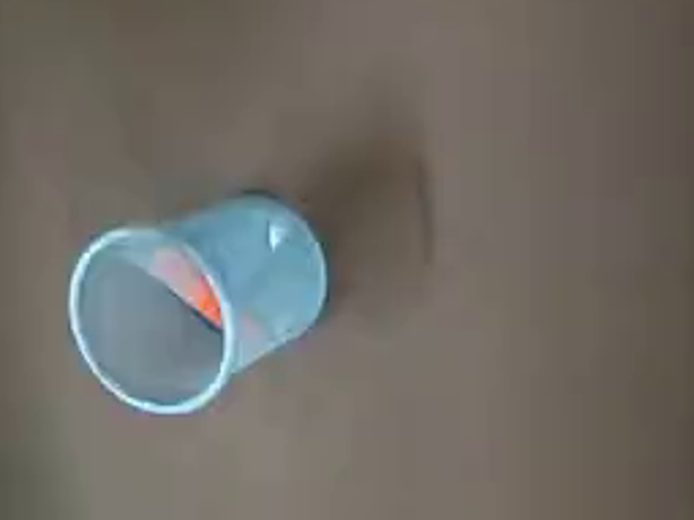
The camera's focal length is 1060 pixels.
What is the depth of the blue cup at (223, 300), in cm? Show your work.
Physical size ≈ 12.7 cm
Endpoints: (77, 339), (328, 274)
Apparent size = √((328 - 77)² + (339 - 274)²) = 259 px
Distance from the camera = focal length × physical size / apparent size = 1060 × 12.7 / 259 = 52.0 cm
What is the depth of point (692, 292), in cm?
50.1
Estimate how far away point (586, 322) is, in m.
0.522
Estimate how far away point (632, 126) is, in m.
0.490
